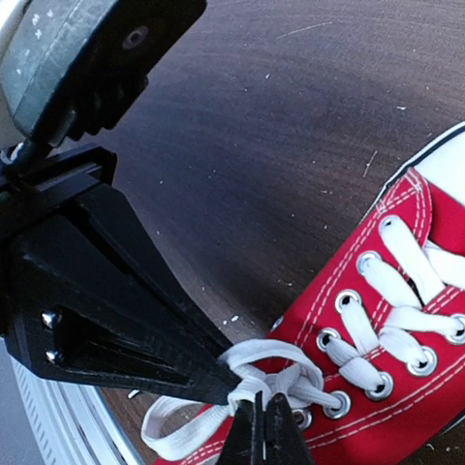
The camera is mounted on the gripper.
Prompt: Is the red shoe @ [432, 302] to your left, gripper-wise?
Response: no

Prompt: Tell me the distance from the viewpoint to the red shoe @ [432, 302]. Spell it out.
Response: four inches

